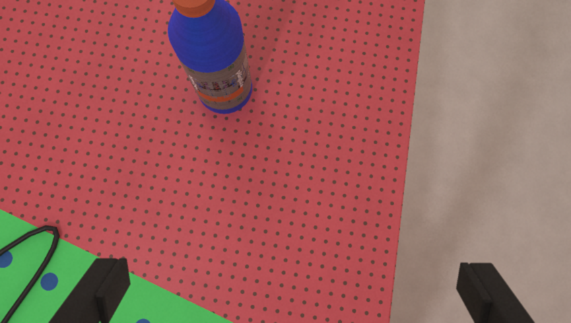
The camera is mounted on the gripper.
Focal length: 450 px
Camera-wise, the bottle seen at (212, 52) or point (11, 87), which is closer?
the bottle seen at (212, 52)

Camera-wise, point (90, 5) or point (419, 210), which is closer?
point (90, 5)

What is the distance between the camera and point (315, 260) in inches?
about 17.7in

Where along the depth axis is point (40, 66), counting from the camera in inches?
about 19.3in

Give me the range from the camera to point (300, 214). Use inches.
about 18.1in

